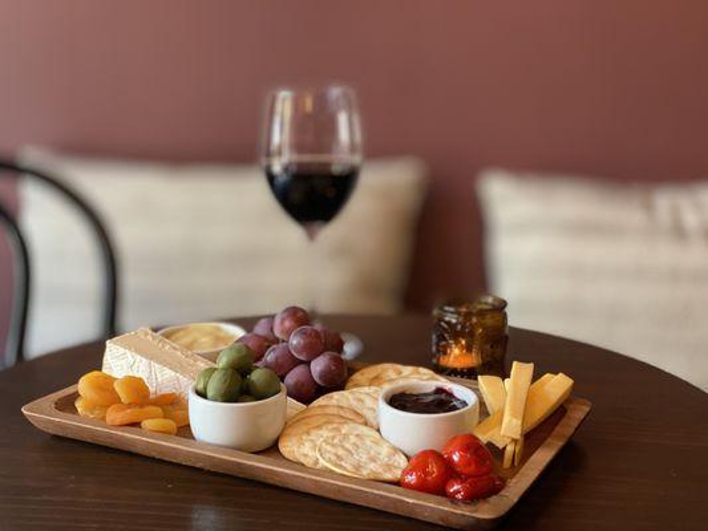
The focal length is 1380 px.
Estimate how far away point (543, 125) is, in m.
1.671
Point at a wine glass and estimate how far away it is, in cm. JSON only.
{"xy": [312, 162], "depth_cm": 123.8}
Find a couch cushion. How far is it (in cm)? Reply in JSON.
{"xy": [211, 244], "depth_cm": 163.7}
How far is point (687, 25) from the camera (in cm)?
162.3
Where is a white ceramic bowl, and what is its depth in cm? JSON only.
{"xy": [425, 422], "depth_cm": 87.9}
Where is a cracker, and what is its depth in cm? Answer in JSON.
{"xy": [318, 434], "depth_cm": 90.0}
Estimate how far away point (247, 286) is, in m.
1.636
